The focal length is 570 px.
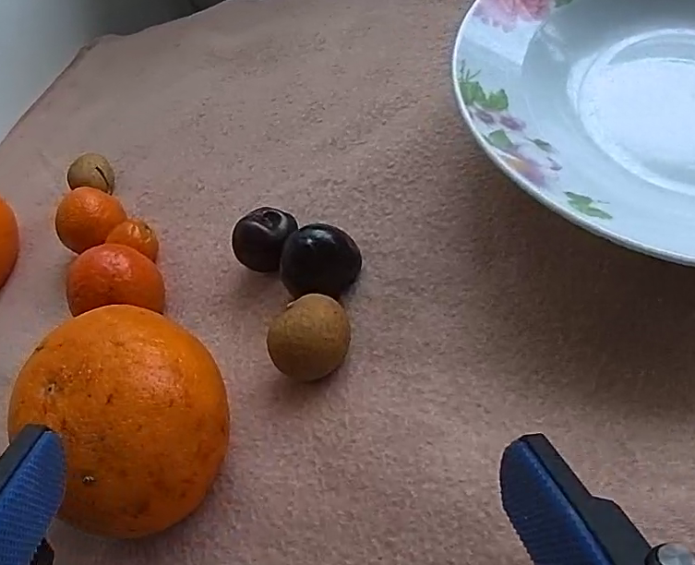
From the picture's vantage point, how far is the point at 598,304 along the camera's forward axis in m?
0.156

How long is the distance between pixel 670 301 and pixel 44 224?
32.3 cm

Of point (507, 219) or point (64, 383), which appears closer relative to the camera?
point (64, 383)

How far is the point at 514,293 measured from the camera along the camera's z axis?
0.170 m

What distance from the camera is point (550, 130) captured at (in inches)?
6.95

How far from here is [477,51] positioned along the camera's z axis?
192 millimetres

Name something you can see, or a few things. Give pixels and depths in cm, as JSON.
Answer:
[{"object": "flowered plate", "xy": [689, 106], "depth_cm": 17.3}, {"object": "cherries", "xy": [318, 261], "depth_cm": 18.4}]

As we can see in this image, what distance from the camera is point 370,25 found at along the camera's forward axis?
0.278 metres

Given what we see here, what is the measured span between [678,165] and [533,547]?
13.6 centimetres

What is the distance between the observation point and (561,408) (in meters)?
0.144

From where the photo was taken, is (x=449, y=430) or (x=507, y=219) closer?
(x=449, y=430)

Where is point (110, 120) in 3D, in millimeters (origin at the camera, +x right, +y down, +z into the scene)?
(-156, -109, 344)

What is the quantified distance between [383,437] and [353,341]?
1.45 inches

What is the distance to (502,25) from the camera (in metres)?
0.200

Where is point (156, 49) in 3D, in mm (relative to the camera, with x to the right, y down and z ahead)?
(-135, -170, 372)

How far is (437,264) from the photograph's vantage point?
0.186 m

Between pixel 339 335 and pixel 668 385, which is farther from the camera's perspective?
pixel 339 335

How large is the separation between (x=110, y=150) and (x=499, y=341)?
265 mm
